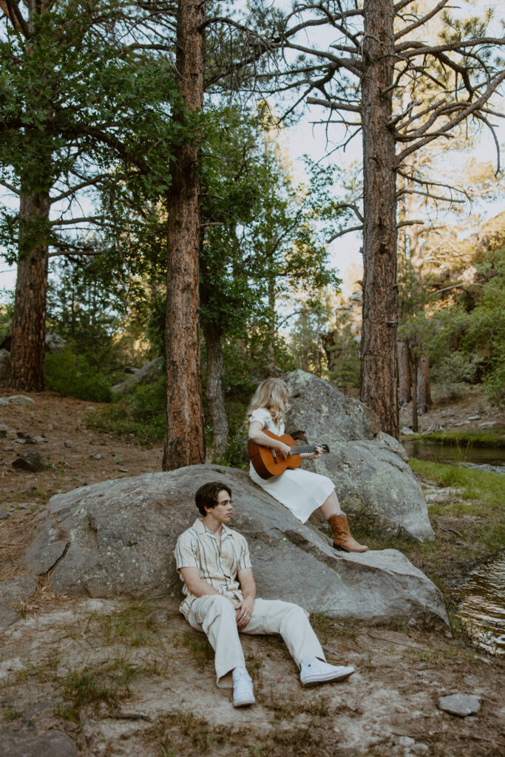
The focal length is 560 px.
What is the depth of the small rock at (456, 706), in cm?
310.2
